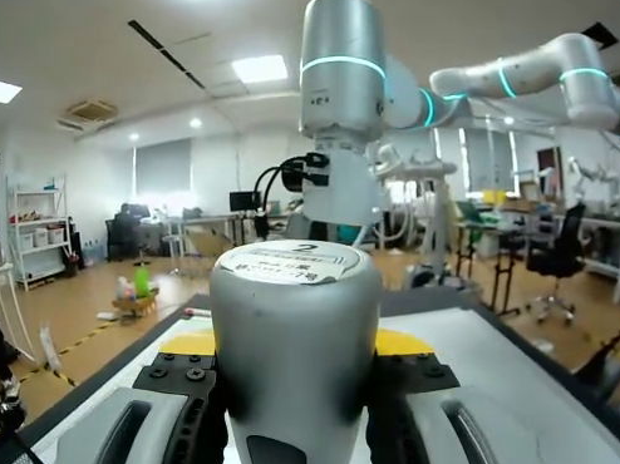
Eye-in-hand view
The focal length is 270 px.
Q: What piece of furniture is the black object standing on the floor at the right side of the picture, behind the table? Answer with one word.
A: Chair
Q: From point (340, 149), how far is point (185, 116), in cm?
A: About 444.7 cm
Q: How long would a straight line from point (451, 83) to the point at (295, 370) be, in cm?
A: About 72.9 cm
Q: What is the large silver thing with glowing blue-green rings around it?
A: A robot arm
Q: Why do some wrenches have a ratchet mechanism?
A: It lets you keep turning a nut or bolt without taking the wrench off and repositioning it after each swing.
Q: The point at (295, 370) — depth, in cm?
A: About 6.9 cm
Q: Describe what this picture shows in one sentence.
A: A gripper holds a silver-grey cylindrical object above a white-topped table in a bright lab or workshop, with a robot arm, shelves, desks and chairs behind it.
Q: Pick the farther one: point (144, 207) or point (146, 341).
A: Point (144, 207)
